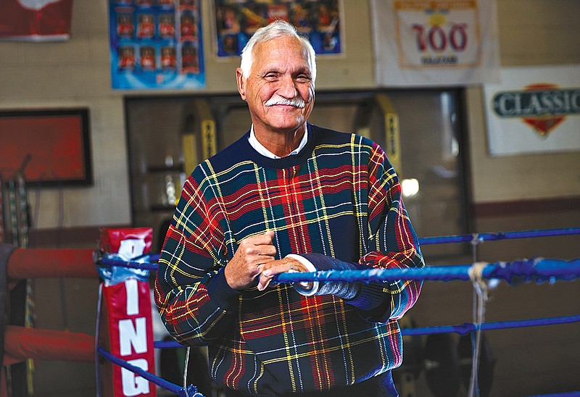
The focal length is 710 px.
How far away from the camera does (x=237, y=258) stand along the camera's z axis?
45.3 inches

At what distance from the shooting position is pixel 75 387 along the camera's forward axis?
444 cm

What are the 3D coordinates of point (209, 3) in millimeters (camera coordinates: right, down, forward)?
(-582, -1418, 5129)

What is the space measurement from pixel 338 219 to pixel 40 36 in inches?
161

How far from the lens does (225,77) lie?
16.9ft

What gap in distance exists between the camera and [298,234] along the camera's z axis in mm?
1268

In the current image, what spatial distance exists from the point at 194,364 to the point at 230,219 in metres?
2.76

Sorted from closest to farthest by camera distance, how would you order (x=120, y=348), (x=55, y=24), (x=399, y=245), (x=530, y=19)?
(x=399, y=245)
(x=120, y=348)
(x=55, y=24)
(x=530, y=19)

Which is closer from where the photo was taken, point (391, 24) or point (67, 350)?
point (67, 350)

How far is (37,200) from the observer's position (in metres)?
4.74

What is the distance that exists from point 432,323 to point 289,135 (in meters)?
4.12

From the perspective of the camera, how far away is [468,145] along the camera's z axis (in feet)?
18.4

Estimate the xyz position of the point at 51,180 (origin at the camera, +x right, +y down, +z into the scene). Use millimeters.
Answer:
(-1615, -125, 4777)

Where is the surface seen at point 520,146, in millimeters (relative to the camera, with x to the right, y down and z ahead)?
(1854, -416, 5672)

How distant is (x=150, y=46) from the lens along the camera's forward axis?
16.4 feet

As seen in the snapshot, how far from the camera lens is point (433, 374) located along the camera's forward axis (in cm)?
389

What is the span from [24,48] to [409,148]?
2.93 m

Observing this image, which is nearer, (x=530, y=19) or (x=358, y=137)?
(x=358, y=137)

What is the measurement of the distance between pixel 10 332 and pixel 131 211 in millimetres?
2569

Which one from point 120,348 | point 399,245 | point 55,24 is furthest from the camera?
point 55,24

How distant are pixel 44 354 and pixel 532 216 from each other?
14.3 feet

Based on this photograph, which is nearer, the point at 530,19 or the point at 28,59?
the point at 28,59

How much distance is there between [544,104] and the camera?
18.8ft
